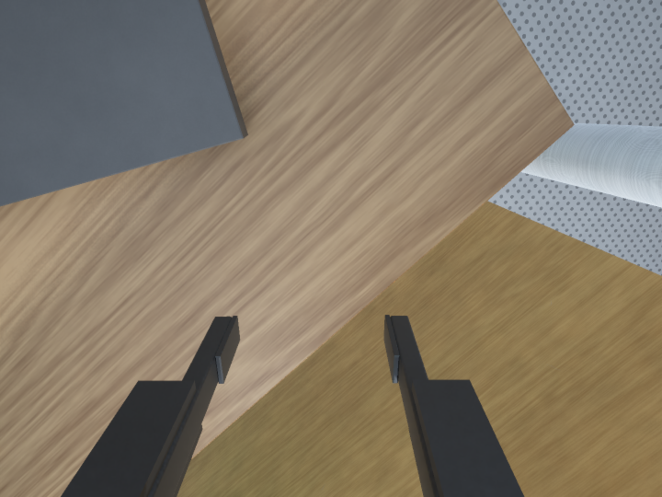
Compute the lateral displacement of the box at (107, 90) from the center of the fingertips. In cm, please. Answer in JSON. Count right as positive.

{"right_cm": -12.4}

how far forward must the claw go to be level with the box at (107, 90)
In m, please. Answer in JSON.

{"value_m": 0.107}

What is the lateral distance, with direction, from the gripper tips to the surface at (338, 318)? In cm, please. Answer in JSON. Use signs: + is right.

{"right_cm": 1.4}

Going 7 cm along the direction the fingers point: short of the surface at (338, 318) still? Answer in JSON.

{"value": true}

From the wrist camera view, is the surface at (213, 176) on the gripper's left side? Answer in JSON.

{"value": true}

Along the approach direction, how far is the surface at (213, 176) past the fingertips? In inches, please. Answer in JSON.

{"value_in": 6.0}

